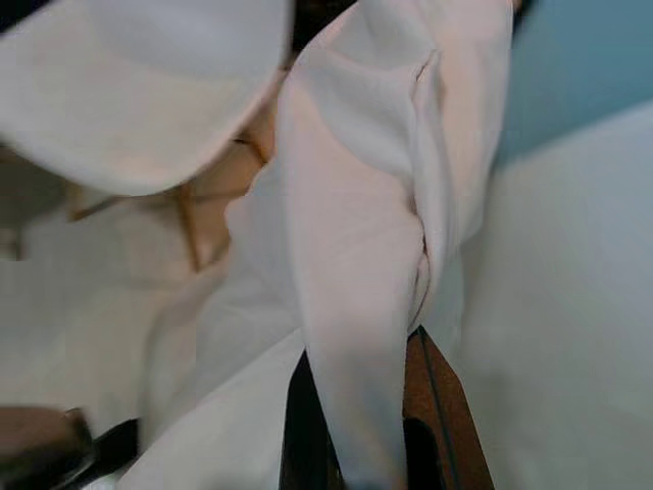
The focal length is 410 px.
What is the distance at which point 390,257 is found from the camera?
8.0 cm

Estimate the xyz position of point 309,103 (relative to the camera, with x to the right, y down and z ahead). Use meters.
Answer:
(-0.005, -0.040, 0.121)

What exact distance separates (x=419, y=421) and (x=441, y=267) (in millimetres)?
32

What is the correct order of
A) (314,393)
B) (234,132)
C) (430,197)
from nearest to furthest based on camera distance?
(314,393) < (430,197) < (234,132)

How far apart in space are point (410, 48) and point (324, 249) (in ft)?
0.23

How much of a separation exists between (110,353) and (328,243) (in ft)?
3.09

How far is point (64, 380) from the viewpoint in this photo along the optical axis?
841 mm

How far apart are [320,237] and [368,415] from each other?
0.121ft

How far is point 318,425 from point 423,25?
11.2cm

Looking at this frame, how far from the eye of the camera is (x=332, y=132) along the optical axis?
0.378 feet

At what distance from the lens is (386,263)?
79 mm

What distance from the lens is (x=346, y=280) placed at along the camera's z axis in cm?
7.7

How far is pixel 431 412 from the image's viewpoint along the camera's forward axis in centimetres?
6.7

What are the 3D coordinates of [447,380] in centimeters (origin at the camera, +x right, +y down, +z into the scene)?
(2.1, 2.4, 7.2)

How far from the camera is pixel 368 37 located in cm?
13.4

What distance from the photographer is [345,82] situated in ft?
0.38

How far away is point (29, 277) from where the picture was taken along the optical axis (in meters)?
0.97

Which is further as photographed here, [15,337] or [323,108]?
[15,337]

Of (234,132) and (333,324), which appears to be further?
(234,132)

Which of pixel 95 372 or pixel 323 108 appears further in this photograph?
pixel 95 372

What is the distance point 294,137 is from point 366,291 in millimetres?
57

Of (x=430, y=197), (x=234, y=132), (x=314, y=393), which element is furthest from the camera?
(x=234, y=132)

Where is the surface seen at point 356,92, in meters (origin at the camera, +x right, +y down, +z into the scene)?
(0.008, -0.040, 0.113)
